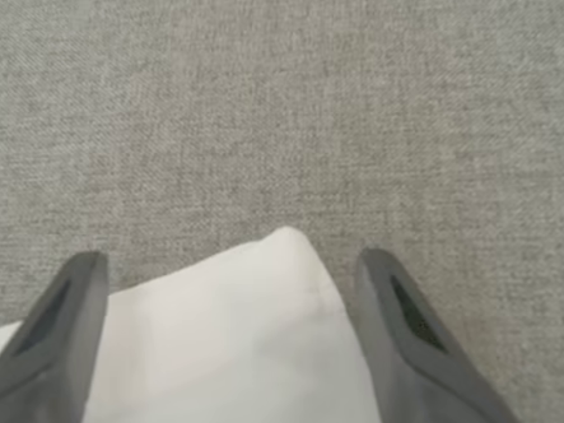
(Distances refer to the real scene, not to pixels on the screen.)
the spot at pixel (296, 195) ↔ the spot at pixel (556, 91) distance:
7.0 cm
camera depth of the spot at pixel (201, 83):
14.6 cm
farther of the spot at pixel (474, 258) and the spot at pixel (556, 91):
The spot at pixel (556, 91)
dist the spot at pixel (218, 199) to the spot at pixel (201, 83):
3.2 cm
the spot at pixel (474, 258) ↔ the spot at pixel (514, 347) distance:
1.9 cm
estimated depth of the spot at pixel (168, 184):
13.2 cm
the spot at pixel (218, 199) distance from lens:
13.0 cm
